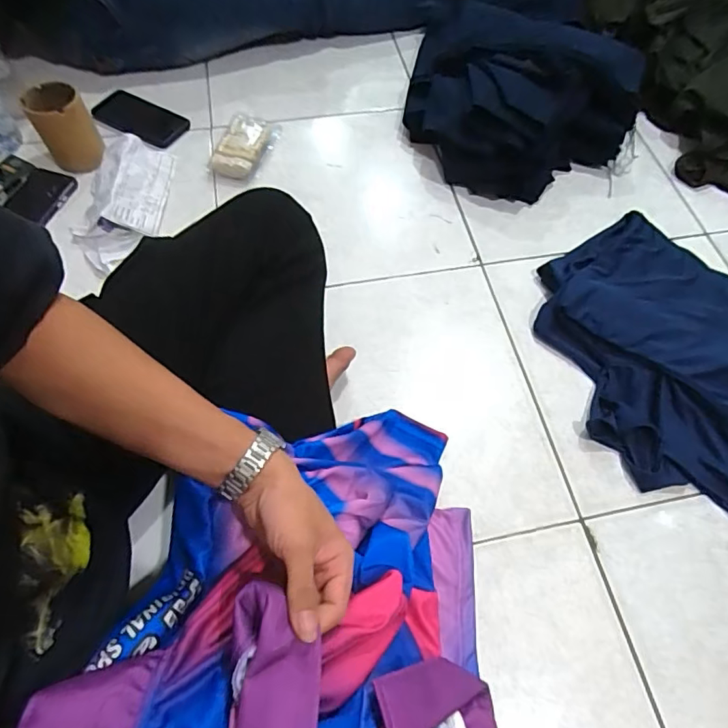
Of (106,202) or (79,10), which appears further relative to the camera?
(79,10)

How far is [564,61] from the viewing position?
818 millimetres

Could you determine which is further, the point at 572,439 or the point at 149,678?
the point at 572,439

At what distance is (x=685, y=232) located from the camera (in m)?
0.827

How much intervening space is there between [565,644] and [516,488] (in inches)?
6.69

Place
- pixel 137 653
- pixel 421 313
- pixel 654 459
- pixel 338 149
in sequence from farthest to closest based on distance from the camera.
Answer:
pixel 338 149 → pixel 421 313 → pixel 654 459 → pixel 137 653

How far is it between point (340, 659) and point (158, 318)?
1.237 feet

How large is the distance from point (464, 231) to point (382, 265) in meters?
0.150

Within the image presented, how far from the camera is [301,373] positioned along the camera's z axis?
55.8 cm

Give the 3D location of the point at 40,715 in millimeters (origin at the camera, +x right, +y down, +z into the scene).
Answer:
(-224, 244, 357)

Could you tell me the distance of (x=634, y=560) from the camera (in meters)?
0.572

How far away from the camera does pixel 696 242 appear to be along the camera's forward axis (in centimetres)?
81.8

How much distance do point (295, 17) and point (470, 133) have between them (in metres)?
0.446

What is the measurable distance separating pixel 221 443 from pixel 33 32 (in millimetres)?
962

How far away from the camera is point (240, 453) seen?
1.369 feet

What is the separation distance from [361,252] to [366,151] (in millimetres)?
225

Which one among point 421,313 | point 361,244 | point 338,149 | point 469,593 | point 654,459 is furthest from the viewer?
point 338,149

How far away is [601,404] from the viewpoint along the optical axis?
0.659 metres

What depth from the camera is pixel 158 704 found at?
38.0 centimetres

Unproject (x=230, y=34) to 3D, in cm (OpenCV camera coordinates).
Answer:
(-25.3, -62.9, 95.9)

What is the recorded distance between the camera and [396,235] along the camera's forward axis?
815 millimetres

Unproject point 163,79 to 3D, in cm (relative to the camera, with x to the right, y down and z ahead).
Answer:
(-37.8, -53.9, 95.7)
